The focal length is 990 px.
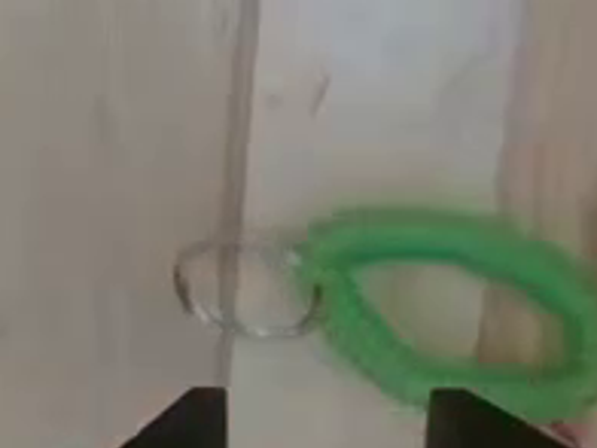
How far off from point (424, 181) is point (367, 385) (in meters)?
0.037

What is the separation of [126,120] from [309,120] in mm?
30

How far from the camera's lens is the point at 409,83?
0.546ft

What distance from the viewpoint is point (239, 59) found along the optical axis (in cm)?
16.0

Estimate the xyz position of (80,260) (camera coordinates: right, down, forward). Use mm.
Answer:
(-36, 6, 159)

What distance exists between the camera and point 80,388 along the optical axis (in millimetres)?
163

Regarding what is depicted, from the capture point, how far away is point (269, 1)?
159 mm

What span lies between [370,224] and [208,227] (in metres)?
0.027

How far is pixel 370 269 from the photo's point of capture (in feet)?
0.558

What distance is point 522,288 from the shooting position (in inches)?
6.93

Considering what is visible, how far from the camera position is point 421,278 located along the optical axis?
172 mm

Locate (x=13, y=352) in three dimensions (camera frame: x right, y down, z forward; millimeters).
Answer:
(-47, 21, 159)

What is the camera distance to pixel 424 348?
175 mm

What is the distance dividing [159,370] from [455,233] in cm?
5.5
